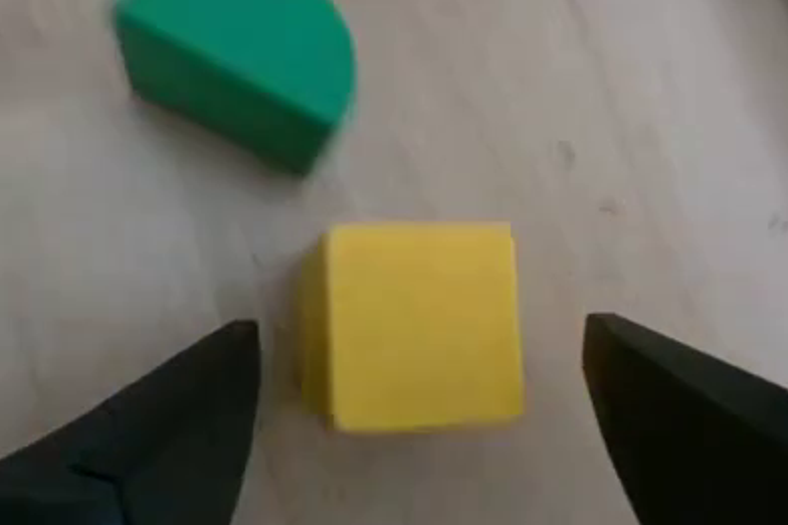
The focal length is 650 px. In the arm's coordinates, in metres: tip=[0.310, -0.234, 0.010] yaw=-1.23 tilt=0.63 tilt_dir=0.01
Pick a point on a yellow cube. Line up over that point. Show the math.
Yellow cube: at (419, 320)
Spot straight below the gripper: (415, 344)
Error right in the picture ≈ -0.003 m
Error up in the picture ≈ 0.002 m
Picture right, in the arm's axes = (cos(yaw), sin(yaw)) = (cos(-1.23), sin(-1.23)) = (0.334, -0.942)
Picture up, in the arm's axes = (-sin(yaw), cos(yaw)) = (0.942, 0.334)
Move = error right · picture right + error up · picture up = -0.003 · (0.334, -0.942) + 0.002 · (0.942, 0.334) = (0.001, 0.003) m
Goal = tip + move = (0.310, -0.234) + (0.001, 0.003) = (0.311, -0.231) m
Length of the move = √(0.001² + 0.003²) = 0.003 m
Lined up before the move (within 0.02 m)? 0.003 < 0.02, so yes
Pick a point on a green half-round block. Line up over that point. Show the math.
Green half-round block: at (242, 53)
Spot straight below the gripper: (415, 344)
Error right in the picture ≈ -0.031 m
Error up in the picture ≈ 0.041 m
Picture right, in the arm's axes = (cos(yaw), sin(yaw)) = (cos(-1.23), sin(-1.23)) = (0.334, -0.942)
Picture up, in the arm's axes = (-sin(yaw), cos(yaw)) = (0.942, 0.334)
Move = error right · picture right + error up · picture up = -0.031 · (0.334, -0.942) + 0.041 · (0.942, 0.334) = (0.028, 0.043) m
Goal = tip + move = (0.310, -0.234) + (0.028, 0.043) = (0.338, -0.191) m
Length of the move = √(0.028² + 0.043²) = 0.051 m
Lined up before the move (within 0.02 m)? 0.051 ≥ 0.02, so no
